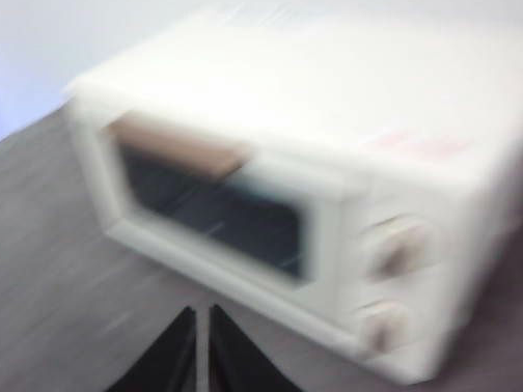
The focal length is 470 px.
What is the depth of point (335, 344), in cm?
38.1
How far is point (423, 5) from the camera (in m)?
0.553
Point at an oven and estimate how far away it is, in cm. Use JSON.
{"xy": [297, 183], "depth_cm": 30.4}
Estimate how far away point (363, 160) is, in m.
0.266
